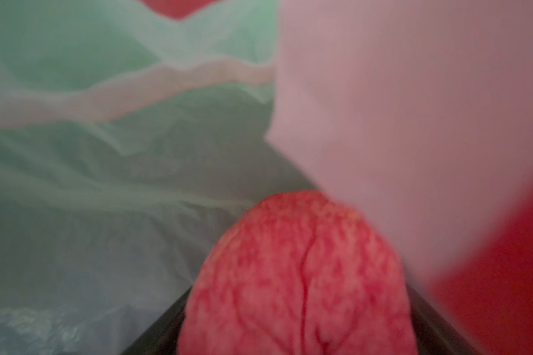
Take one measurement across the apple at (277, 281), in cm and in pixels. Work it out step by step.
Actual size ≈ 6.6 cm
Opposite edges: (196, 281), (404, 281)
Size in the image = 404 - 196 = 208 px
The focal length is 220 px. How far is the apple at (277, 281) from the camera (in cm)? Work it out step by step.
Distance from the camera = focal length * actual size / size in the image = 220 * 6.6 / 208 = 7.0 cm
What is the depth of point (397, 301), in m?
0.066
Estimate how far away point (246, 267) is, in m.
0.067
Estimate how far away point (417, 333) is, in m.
0.077
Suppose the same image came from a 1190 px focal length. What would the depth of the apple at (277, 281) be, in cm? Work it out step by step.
Distance from the camera = focal length * actual size / size in the image = 1190 * 6.6 / 208 = 37.8 cm
